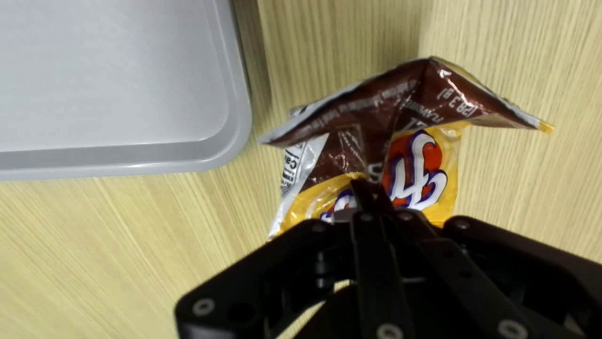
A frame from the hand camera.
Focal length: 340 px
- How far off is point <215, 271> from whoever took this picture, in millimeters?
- 395 millimeters
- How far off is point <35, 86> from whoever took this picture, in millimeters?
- 252 millimeters
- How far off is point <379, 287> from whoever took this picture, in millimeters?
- 82 millimeters
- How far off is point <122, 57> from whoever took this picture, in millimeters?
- 235 millimeters
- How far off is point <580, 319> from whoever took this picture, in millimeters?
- 88 millimeters
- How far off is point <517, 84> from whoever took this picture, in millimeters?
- 238 millimeters
